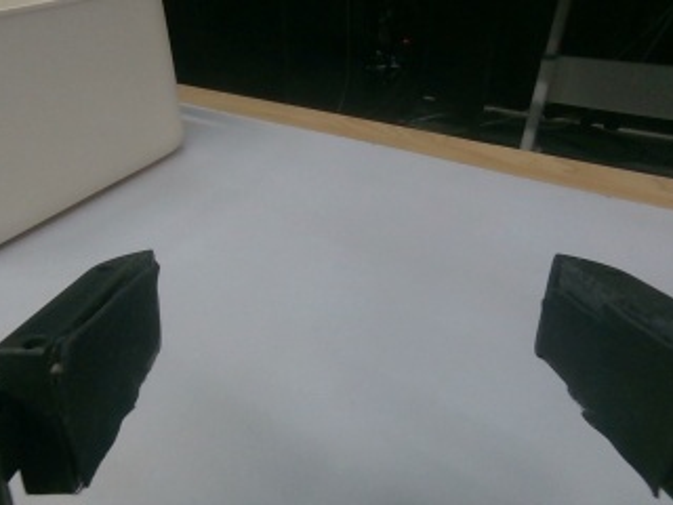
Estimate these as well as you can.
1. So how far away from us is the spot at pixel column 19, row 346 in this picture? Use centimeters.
5.8cm
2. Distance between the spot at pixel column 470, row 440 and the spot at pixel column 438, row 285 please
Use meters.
0.103m
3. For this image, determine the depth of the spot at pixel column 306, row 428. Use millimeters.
209mm
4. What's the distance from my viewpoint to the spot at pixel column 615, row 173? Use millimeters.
435mm
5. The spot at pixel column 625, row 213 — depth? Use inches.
13.8in
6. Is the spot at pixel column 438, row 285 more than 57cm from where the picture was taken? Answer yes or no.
No
